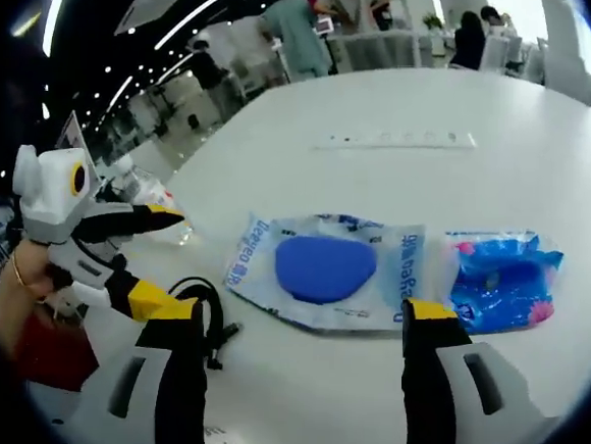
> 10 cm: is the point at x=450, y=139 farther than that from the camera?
Yep.
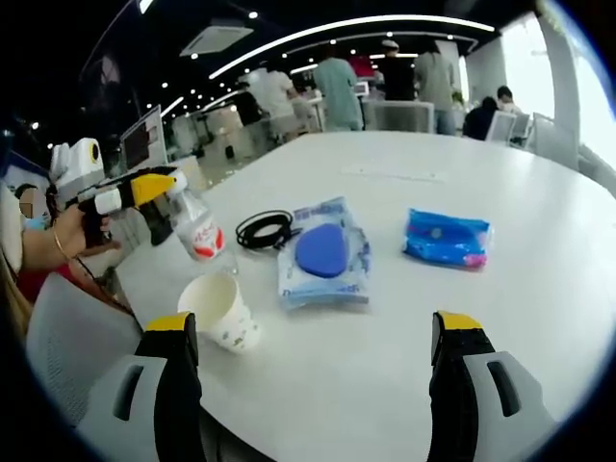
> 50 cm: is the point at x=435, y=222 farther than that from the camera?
Nope.
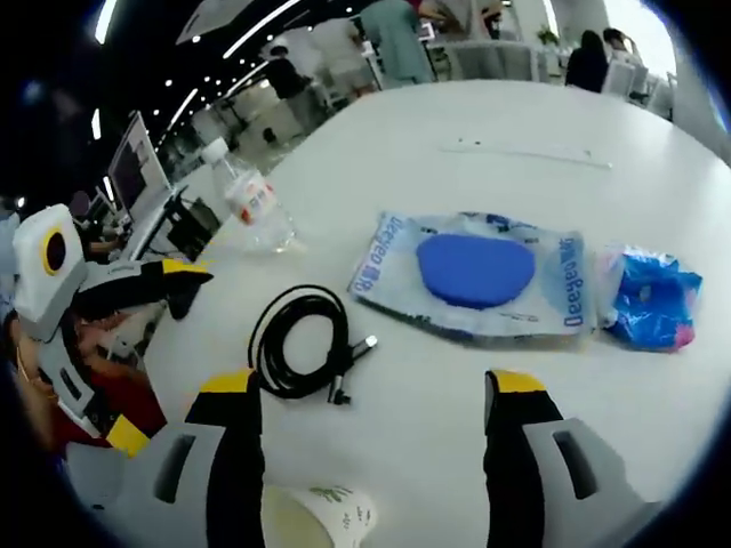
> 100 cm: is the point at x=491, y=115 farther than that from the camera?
Nope.
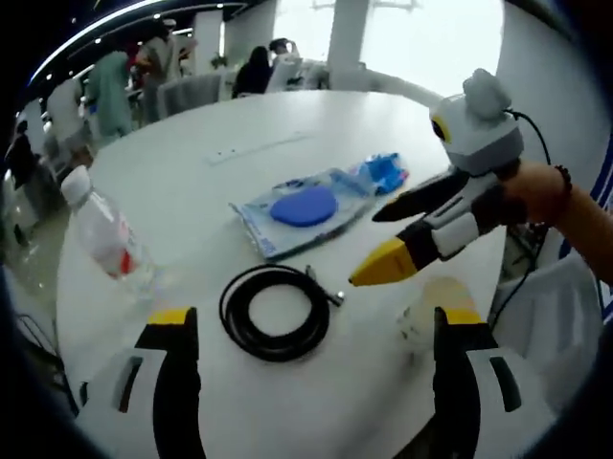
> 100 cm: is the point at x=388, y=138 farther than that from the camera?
Nope.
